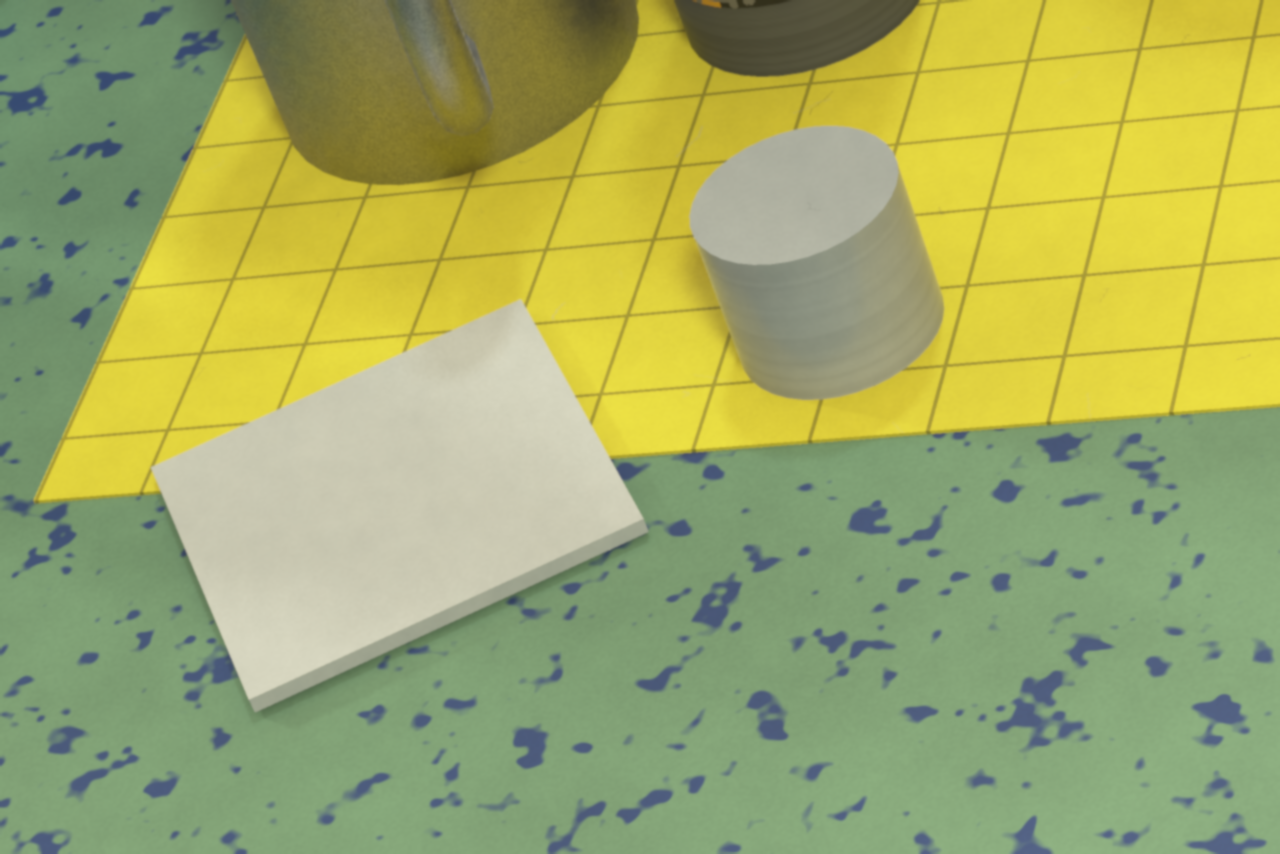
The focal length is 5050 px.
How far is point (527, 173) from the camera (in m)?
0.87
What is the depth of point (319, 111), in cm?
87.2
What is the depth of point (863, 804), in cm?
72.4
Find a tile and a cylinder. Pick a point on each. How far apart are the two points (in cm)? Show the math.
Tile: at (394, 504), depth ≈ 80.3 cm
Cylinder: at (818, 262), depth ≈ 77.8 cm
Gap in the image plane ≈ 7.7 cm
Depth gap = 80.3 - 77.8 = 2.5 cm
Distance = √(gap in the image plane² + depth gap²) = √(7.7² + 2.5²) = 8.1 cm
